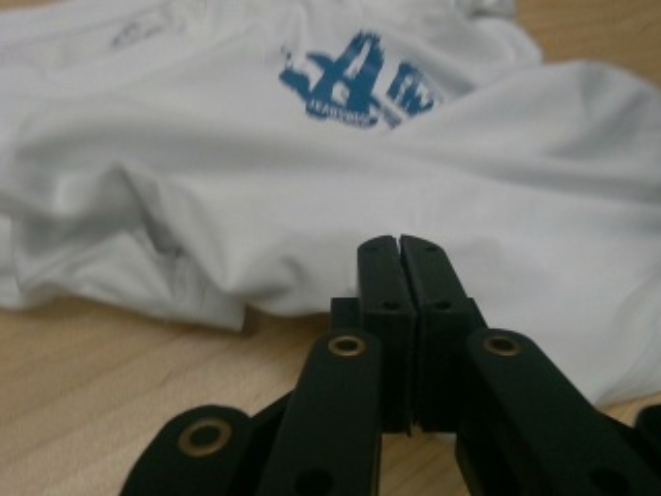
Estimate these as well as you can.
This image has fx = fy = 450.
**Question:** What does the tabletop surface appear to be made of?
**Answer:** Light-coloured wood

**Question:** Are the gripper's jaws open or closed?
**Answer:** Closed

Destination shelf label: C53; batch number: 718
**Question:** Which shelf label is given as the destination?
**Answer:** The destination shelf label is C53.

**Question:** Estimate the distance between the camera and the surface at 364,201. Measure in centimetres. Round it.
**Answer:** 17

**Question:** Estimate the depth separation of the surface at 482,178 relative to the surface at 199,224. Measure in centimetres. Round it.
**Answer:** 6

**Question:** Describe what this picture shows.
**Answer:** A black gripper with its jaws together is in front of a crumpled white shirt with a blue printed design, lying on a light wooden surface.

